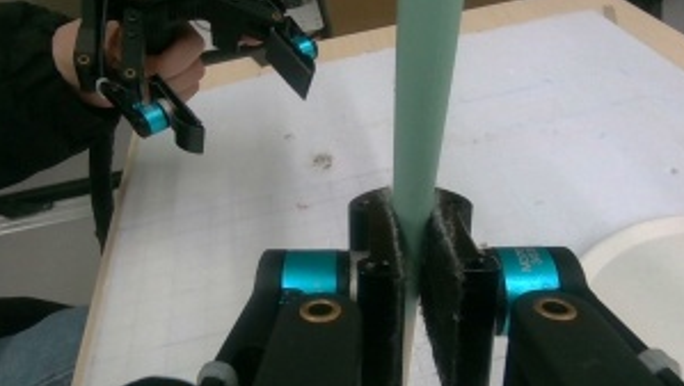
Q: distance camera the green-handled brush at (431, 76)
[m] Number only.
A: 0.076
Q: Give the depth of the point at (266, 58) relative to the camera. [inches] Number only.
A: 12.2
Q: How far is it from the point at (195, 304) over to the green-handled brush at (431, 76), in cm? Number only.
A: 28.3
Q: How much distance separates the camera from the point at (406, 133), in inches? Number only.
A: 3.3
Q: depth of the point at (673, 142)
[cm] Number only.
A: 36.9
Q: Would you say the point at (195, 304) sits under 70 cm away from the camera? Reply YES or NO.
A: YES
